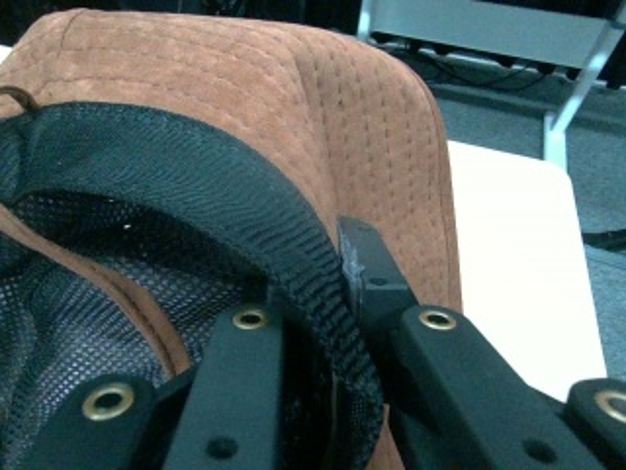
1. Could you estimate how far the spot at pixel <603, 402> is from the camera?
Around 0.060 meters.
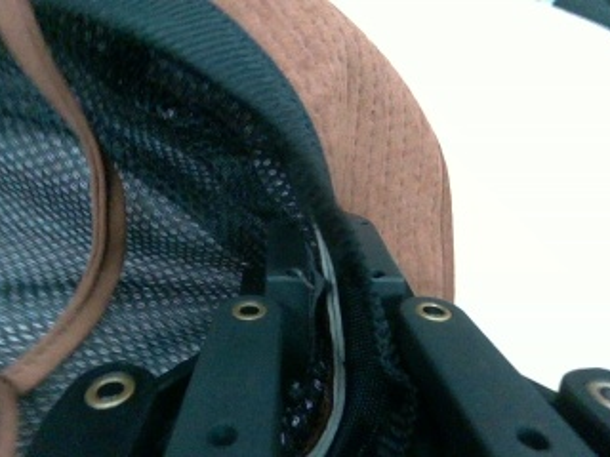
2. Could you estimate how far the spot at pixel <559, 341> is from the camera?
Around 0.181 meters.
